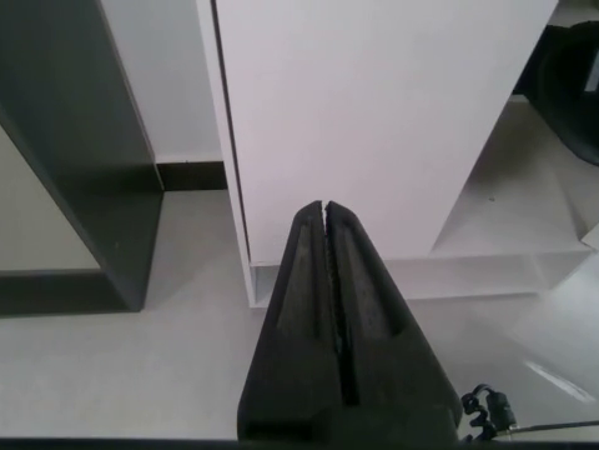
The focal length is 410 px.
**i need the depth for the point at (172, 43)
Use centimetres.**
58

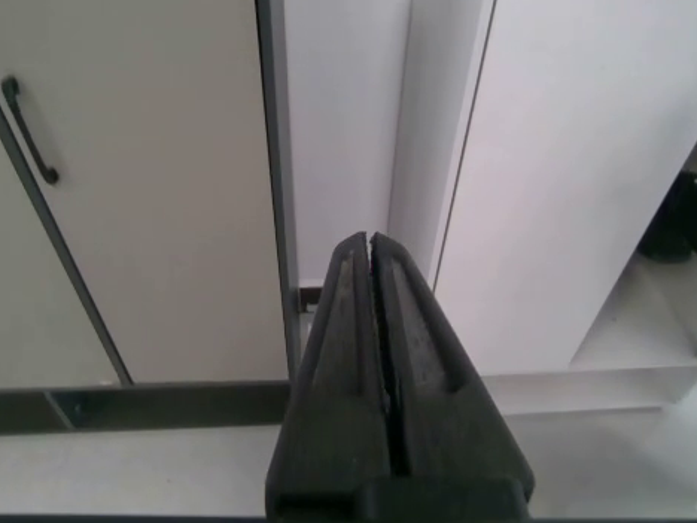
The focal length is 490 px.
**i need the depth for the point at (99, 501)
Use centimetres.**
74

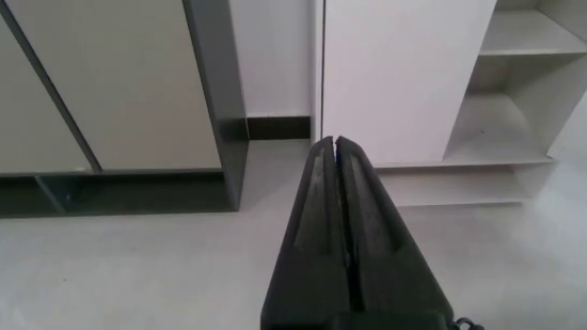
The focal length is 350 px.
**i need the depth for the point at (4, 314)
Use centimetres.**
65

